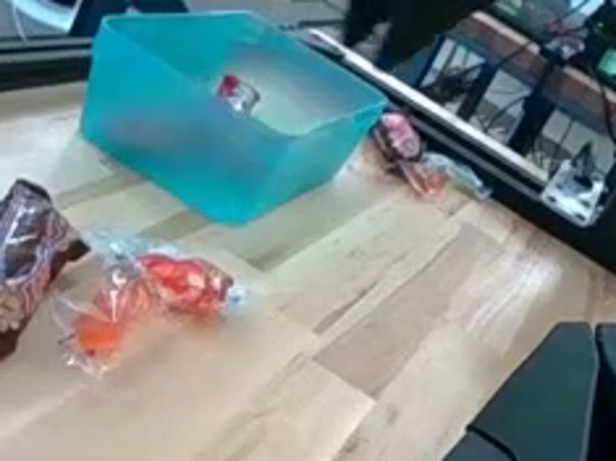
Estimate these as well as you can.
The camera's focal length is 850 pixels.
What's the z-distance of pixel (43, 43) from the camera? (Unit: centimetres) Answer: 56.9 centimetres
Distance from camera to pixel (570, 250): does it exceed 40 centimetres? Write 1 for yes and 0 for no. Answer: 1
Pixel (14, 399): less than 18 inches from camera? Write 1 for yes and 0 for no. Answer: 1
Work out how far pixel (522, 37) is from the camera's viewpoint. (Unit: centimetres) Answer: 177.5 centimetres
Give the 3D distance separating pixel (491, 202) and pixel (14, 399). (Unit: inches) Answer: 19.1 inches
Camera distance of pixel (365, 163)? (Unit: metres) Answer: 0.674 metres
